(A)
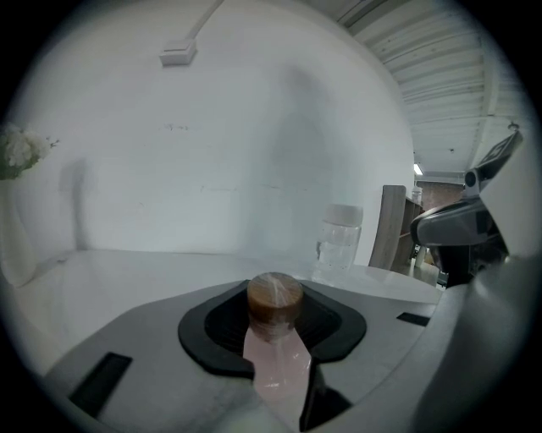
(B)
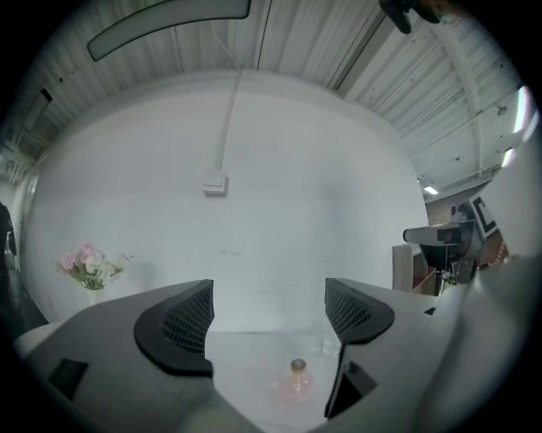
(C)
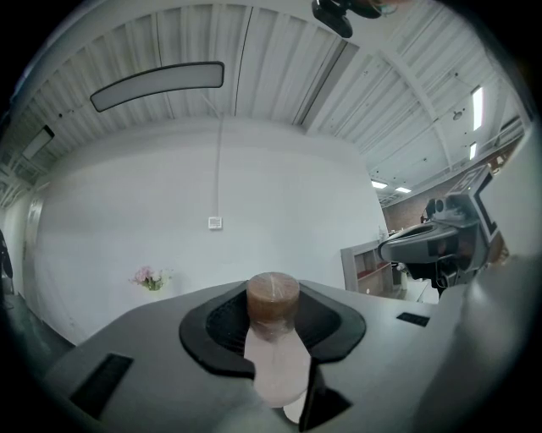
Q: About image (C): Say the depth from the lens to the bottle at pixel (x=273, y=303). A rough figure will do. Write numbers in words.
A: Seven centimetres
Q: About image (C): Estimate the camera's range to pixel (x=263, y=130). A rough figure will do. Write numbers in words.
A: One hundred thirty centimetres
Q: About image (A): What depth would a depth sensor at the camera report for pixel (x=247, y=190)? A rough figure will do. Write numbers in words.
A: Thirty-three centimetres
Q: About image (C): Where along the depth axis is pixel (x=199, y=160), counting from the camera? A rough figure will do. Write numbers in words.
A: Ninety-eight centimetres
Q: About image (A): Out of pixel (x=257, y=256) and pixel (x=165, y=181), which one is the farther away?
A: Pixel (x=257, y=256)
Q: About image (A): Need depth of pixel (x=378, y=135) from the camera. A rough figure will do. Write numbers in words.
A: Fifty-four centimetres
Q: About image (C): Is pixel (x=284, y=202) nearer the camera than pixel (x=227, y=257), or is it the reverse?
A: Pixel (x=227, y=257)
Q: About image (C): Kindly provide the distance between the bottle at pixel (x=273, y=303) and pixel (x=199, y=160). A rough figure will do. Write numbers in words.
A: One hundred twenty-three centimetres
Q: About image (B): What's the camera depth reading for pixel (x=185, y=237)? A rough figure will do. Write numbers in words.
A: Forty-five centimetres
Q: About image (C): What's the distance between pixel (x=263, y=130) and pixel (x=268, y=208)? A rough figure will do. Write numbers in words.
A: Ninety-six centimetres
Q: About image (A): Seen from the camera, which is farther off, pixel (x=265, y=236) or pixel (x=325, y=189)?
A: Pixel (x=325, y=189)
